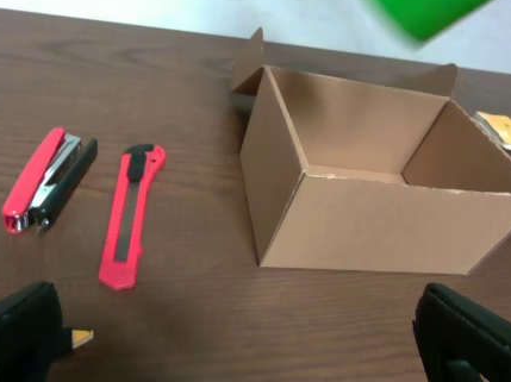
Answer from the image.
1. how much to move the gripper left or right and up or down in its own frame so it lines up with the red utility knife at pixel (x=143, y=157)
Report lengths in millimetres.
Left by 81 millimetres; down by 69 millimetres
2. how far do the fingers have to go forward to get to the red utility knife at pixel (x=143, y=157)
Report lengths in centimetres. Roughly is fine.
Around 24 centimetres
